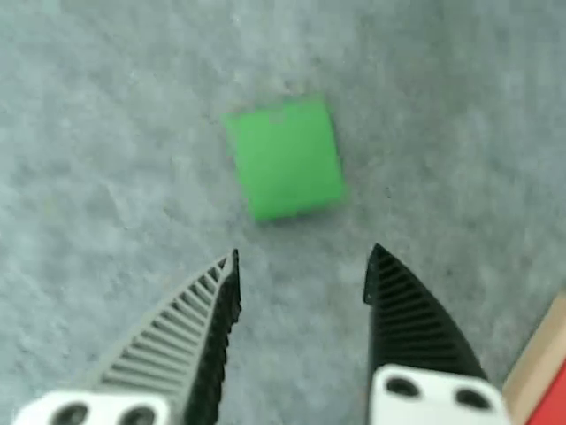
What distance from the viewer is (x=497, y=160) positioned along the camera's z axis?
0.505 ft

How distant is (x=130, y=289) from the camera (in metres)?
0.155

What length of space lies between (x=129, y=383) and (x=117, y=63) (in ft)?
0.373

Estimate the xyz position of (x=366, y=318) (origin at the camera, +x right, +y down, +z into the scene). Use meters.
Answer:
(0.036, 0.042, 0.159)

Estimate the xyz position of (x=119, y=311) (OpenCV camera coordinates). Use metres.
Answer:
(-0.060, 0.039, 0.156)

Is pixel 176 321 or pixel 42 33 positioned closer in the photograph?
pixel 176 321

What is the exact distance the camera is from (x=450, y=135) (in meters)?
0.152

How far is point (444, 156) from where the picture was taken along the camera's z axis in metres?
0.153

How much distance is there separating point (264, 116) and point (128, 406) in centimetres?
10.3

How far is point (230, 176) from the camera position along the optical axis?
15.1 centimetres

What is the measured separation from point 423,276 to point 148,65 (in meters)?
0.131

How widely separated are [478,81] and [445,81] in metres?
0.013

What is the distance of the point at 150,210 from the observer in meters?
0.152

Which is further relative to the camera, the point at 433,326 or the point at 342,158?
the point at 342,158

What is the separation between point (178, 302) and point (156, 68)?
0.293ft

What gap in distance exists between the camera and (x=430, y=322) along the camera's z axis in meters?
0.091

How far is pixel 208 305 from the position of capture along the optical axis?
0.341 feet

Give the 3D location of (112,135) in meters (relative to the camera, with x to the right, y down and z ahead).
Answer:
(-0.060, -0.028, 0.149)

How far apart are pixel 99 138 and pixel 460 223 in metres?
0.140

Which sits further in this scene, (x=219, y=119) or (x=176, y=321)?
(x=219, y=119)

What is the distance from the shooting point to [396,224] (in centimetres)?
15.5
